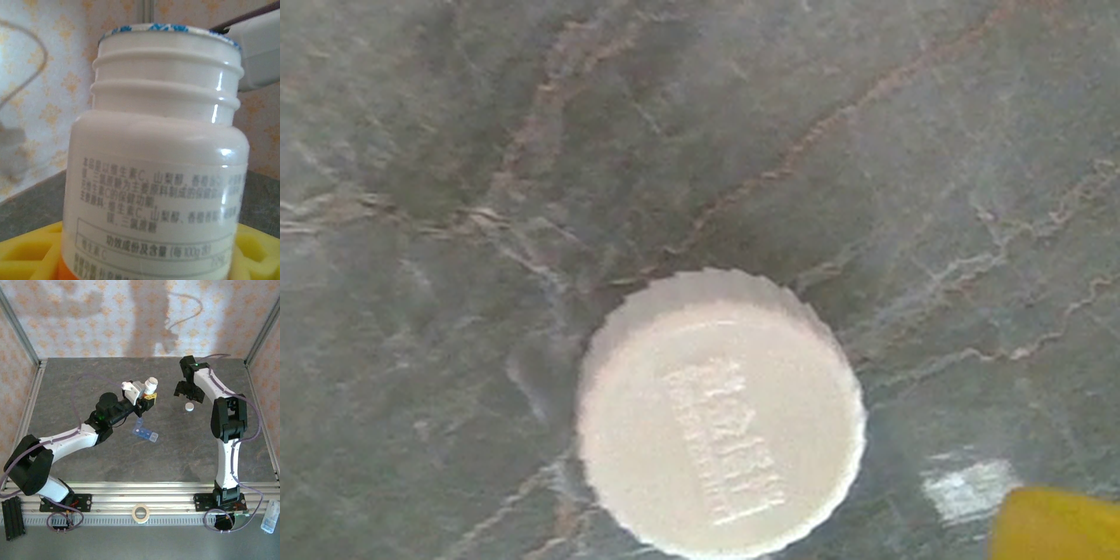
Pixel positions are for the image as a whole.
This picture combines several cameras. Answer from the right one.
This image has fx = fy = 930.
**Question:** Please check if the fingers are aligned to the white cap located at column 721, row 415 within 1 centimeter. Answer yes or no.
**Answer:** No.

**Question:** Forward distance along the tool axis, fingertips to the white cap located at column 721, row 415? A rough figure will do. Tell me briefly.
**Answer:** Looks like 3 centimeters.

